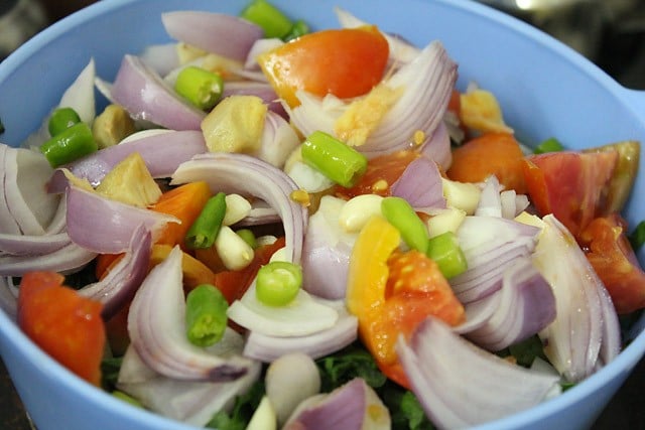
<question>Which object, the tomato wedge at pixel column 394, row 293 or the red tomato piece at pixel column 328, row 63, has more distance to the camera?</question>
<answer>red tomato piece</answer>
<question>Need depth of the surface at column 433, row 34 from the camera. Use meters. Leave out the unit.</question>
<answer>0.471</answer>
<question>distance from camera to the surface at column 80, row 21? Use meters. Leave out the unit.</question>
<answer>0.434</answer>
